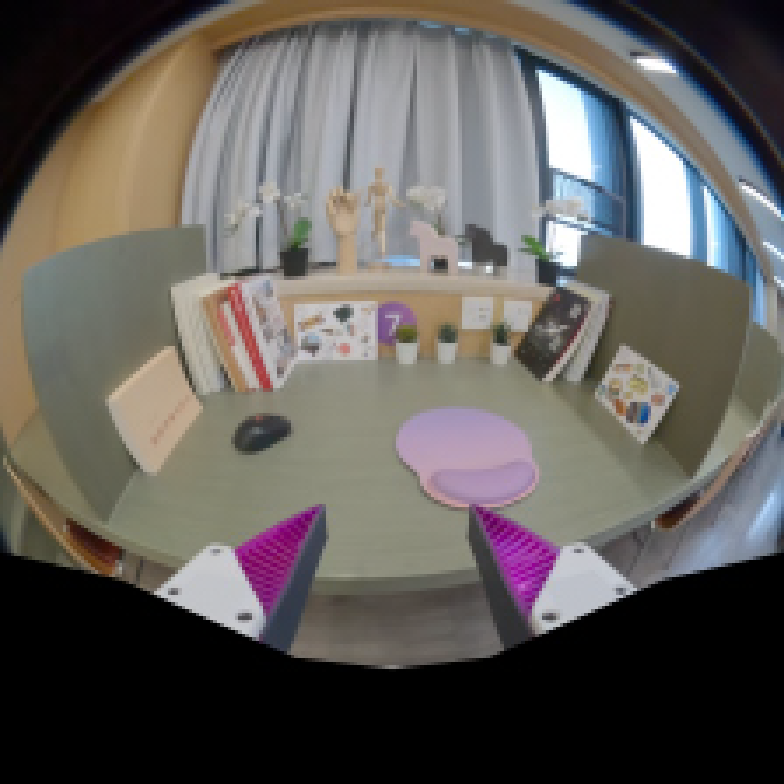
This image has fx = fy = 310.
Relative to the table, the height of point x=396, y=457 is 0.000 meters.
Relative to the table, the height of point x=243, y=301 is 0.208 meters.
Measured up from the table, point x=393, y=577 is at 0.000 meters.
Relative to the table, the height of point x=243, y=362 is 0.072 meters.
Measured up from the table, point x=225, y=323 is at 0.166 meters.
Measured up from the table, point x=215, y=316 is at 0.184 meters.
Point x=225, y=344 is 0.120 meters above the table.
